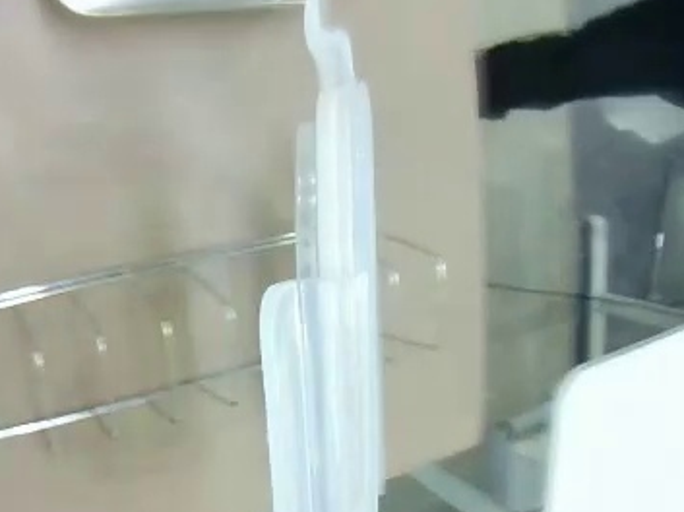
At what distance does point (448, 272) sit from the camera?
1.915ft

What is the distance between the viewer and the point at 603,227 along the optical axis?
75.54 inches

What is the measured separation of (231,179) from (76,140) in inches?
4.31

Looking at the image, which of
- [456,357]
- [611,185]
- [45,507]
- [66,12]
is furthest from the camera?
[611,185]

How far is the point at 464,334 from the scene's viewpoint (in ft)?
1.976

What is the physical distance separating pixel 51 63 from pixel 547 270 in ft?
5.425

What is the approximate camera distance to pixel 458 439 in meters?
0.617

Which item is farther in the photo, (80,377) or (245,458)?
(245,458)

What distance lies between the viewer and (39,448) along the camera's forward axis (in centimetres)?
43.2

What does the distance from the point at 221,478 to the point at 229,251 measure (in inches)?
6.73

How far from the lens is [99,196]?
1.422 feet

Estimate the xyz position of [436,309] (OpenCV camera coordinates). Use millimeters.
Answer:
(79, 43, 582)

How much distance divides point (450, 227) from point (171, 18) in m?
0.278

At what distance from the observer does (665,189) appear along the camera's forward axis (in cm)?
211.9

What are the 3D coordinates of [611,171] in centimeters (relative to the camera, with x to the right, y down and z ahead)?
(78.9, -26.0, 196.1)

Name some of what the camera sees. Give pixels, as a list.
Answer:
- wire rack [177, 344]
- clear lid [328, 344]

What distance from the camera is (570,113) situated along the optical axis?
1.844 m

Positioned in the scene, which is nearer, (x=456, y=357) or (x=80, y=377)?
(x=80, y=377)
